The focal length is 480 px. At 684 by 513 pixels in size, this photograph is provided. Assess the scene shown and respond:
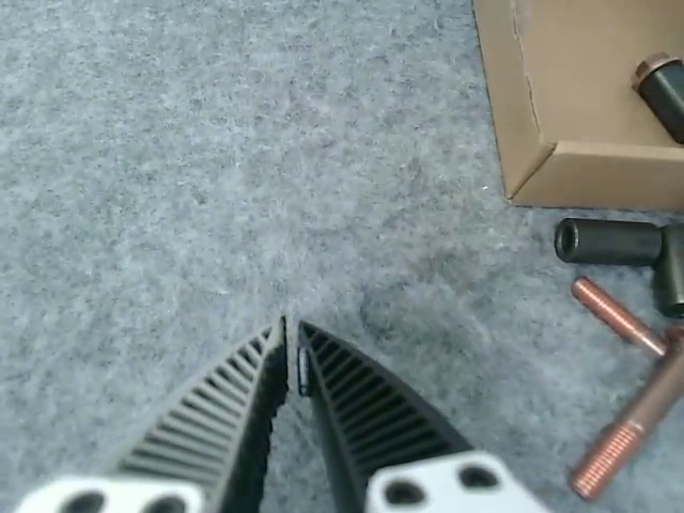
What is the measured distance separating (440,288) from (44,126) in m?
0.183

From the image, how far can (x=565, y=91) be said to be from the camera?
0.236m

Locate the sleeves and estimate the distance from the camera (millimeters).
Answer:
[609,241], 185 millimeters

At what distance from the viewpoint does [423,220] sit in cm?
20.0

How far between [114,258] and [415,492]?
0.152m

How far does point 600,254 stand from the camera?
18.6cm

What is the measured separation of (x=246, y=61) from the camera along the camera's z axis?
0.772 ft

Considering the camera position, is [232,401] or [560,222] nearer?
[232,401]

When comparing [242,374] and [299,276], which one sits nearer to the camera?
[242,374]

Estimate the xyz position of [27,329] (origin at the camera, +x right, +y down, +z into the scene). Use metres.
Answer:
(-0.111, 0.026, 0.171)

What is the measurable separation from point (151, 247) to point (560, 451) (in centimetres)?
16.5

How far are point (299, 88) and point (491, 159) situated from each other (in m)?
0.095

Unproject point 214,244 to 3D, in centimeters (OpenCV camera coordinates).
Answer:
(-5.0, -0.5, 19.0)

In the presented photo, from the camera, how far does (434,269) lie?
190mm

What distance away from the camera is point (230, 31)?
9.59 inches

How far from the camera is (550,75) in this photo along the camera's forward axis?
24.0cm

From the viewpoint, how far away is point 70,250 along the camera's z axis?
0.185 meters

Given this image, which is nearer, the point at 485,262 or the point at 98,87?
the point at 485,262
